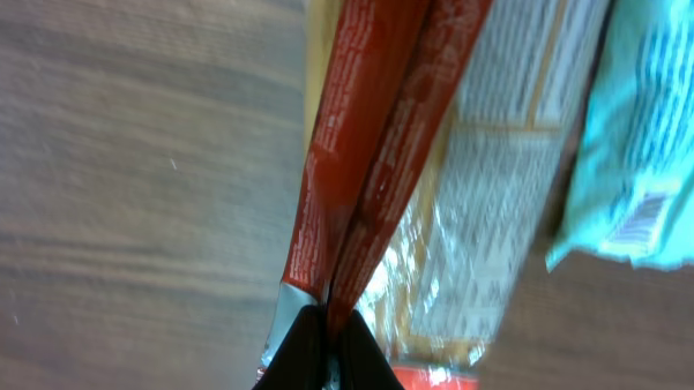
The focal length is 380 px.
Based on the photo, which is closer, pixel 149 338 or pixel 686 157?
pixel 686 157

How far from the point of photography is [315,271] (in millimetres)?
87

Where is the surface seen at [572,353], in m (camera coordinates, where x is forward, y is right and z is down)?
(0.178, 0.105, 0.074)

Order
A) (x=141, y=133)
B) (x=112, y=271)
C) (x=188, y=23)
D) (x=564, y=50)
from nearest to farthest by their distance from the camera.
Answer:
(x=564, y=50) → (x=188, y=23) → (x=141, y=133) → (x=112, y=271)

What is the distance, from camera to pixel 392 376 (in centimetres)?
6.1

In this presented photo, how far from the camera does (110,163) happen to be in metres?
0.161

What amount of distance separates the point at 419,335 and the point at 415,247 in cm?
3.9

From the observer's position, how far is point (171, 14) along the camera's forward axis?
0.430ft

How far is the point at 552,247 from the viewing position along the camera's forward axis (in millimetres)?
142

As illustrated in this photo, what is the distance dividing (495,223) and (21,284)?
0.811 feet

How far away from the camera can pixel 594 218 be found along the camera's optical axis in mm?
127

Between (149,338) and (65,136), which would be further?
(149,338)

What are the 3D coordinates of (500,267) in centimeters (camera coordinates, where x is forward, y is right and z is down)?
(12.5, 5.0, 2.4)

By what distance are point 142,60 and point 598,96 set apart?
0.530ft

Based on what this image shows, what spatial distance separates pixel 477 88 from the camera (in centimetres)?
9.7

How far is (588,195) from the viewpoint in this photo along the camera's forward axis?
12.9 cm

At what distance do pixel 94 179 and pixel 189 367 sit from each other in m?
0.121

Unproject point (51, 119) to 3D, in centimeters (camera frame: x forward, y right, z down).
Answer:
(15.5, -12.7, -3.2)

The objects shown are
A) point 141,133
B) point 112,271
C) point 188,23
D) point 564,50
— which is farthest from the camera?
point 112,271

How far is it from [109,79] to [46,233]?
0.315 ft

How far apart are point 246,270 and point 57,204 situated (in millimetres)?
97

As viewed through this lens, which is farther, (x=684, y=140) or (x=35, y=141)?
(x=35, y=141)

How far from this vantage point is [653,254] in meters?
0.131
